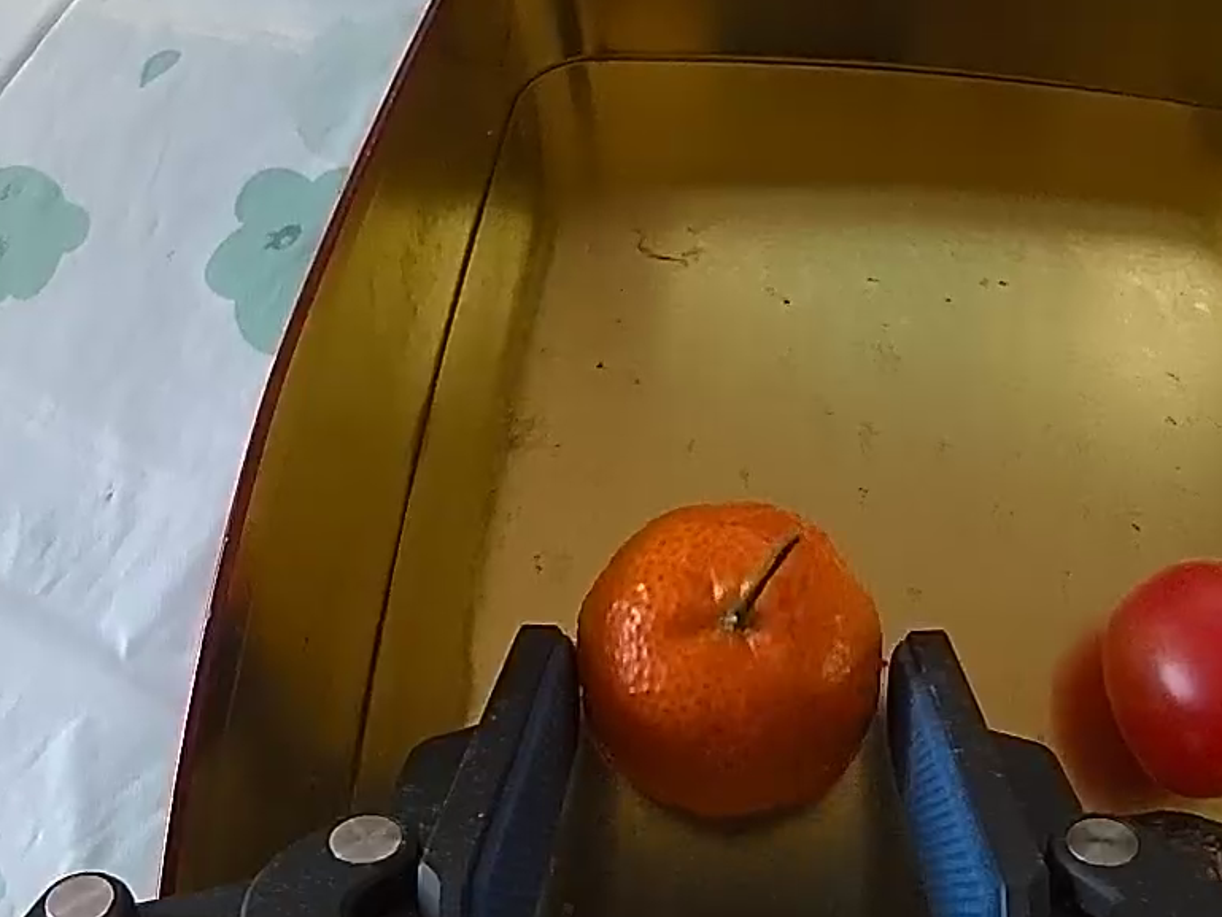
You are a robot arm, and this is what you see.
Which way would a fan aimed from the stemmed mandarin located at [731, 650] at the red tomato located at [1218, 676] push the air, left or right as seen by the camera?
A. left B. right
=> B. right
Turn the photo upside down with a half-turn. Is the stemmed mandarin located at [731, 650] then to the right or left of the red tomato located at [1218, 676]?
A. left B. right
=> B. right
